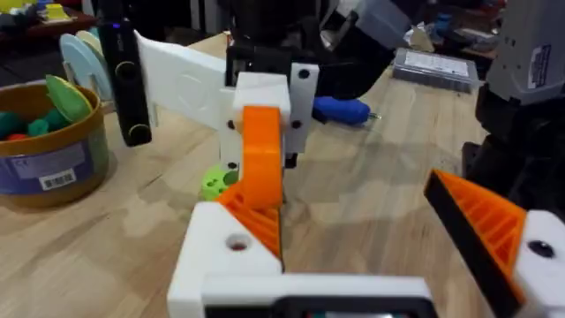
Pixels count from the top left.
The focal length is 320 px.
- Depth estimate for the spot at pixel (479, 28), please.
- ~144.9 centimetres.
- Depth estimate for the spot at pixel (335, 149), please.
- ~51.9 centimetres.
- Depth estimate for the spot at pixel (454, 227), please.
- ~14.3 centimetres.
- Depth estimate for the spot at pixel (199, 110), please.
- ~26.8 centimetres.
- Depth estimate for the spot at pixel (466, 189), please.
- ~14.4 centimetres.
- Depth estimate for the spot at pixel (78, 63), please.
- ~52.7 centimetres.
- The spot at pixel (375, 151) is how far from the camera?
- ~52.3 centimetres.
